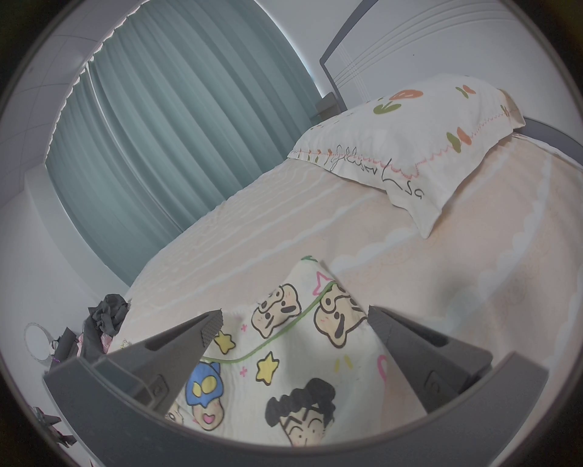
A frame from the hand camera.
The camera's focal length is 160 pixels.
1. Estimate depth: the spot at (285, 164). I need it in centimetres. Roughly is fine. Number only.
70
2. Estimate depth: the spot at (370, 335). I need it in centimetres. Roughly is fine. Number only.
8
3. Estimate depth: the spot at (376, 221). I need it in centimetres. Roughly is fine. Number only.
15
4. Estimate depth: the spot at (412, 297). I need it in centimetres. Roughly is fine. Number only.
8
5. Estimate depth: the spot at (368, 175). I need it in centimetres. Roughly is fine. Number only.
18
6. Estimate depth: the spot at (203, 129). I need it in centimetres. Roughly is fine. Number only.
97
